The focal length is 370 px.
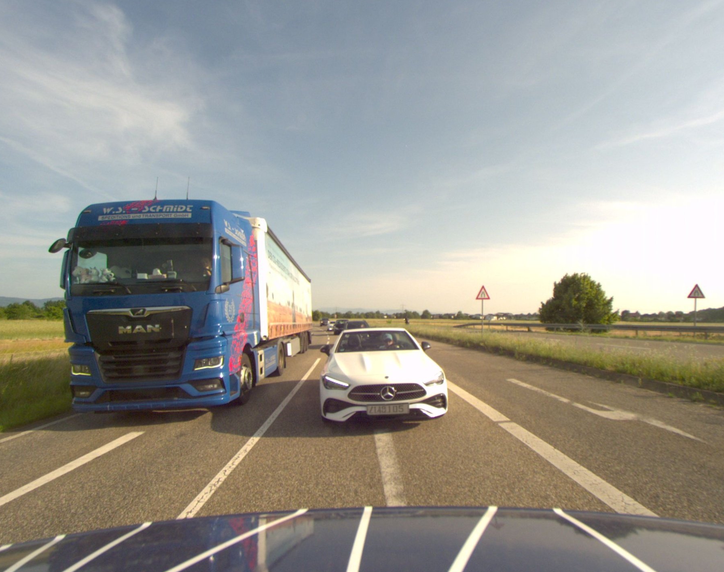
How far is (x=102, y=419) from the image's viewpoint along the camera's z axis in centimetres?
543

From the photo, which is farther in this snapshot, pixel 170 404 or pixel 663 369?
pixel 663 369

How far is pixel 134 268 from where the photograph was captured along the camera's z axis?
7.65 metres

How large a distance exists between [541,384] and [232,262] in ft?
23.7

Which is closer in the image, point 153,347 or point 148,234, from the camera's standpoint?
point 153,347

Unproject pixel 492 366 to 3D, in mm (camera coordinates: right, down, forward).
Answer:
(4212, 2615, 11561)

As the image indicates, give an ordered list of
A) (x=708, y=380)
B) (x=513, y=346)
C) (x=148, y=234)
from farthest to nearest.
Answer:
(x=513, y=346) → (x=708, y=380) → (x=148, y=234)

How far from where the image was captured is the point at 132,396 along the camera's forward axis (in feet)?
17.8

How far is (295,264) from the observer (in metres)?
14.9

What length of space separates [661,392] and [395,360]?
5.21 meters

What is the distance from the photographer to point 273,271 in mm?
9938

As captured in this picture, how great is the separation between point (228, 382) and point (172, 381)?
84 cm

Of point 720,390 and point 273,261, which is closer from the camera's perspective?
point 720,390

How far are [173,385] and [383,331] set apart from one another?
37.2m

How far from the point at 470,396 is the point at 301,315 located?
998 cm

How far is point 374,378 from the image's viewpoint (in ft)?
16.6

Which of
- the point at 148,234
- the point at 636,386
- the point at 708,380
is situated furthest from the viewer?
the point at 636,386

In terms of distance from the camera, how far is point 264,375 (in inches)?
334

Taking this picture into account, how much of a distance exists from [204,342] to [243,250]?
2625 millimetres

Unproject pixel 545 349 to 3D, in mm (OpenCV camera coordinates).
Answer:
(6135, 2150, 12079)

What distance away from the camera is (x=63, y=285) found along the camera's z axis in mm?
5709

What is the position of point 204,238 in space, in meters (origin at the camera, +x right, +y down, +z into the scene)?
(-2.50, -0.72, 5.98)

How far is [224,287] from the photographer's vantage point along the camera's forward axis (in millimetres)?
6256
